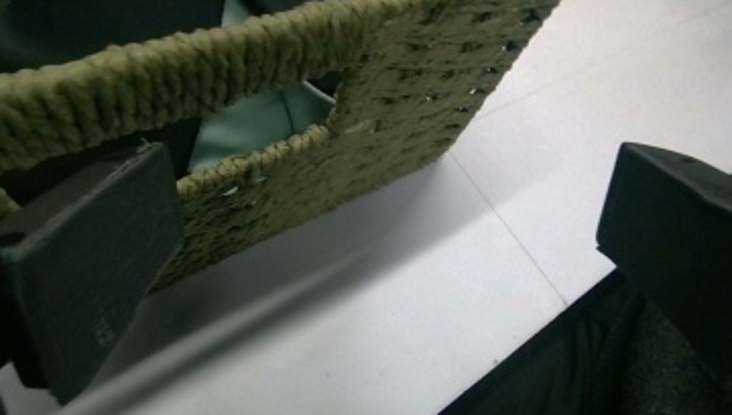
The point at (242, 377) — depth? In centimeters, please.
15.6
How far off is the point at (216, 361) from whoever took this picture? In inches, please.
6.1
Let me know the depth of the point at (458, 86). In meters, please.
0.160
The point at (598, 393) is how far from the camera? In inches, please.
9.8
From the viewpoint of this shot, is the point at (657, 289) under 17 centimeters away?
Yes.
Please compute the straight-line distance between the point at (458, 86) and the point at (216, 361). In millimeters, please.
131
